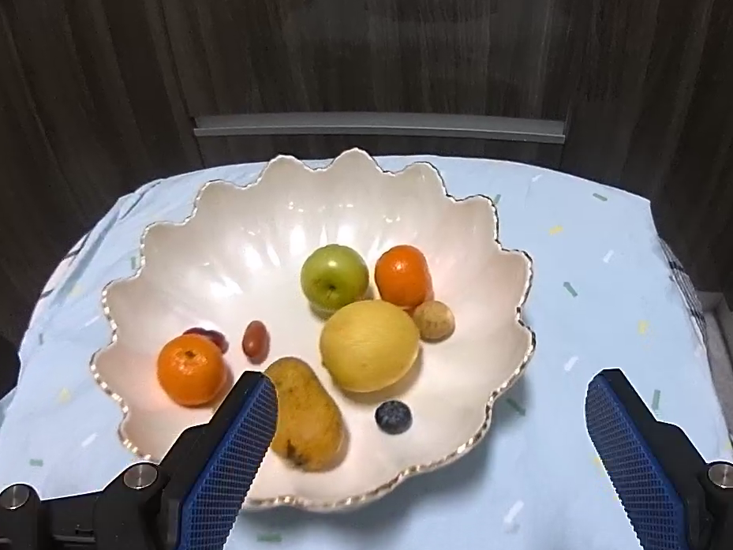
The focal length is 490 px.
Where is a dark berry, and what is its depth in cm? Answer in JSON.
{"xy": [390, 415], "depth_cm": 27.8}
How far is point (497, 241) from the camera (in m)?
0.33
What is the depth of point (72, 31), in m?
0.59
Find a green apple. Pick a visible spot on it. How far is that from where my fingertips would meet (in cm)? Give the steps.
Where the fingertips would meet: pixel (435, 380), depth ≈ 12.9 cm
Green apple: pixel (334, 272), depth ≈ 32.3 cm
Forward = object depth − fingertip depth = 32.3 − 12.9 = 19.4 cm
Right of the fingertips ≈ -6.6 cm
Down from the fingertips ≈ -1.9 cm
Total distance = √(forward² + right² + down²) = √(19.4² + (-6.6)² + (-1.9)²) = 20.6 cm
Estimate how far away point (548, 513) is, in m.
0.24
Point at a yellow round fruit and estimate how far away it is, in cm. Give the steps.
Location: (368, 343)
Edge pixels: (319, 346), (419, 346)
Apparent size = 419 − 319 = 100 px
Actual size ≈ 5.9 cm
Depth = focal length × actual size ÷ apparent size = 490 × 5.9 ÷ 100 = 28.9 cm
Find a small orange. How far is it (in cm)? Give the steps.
Location: (404, 279)
Edge pixels: (393, 247), (411, 309)
Apparent size = √((411 − 393)² + (309 − 247)²) = 65 px
Actual size ≈ 4.4 cm
Depth = focal length × actual size ÷ apparent size = 490 × 4.4 ÷ 65 = 33.2 cm
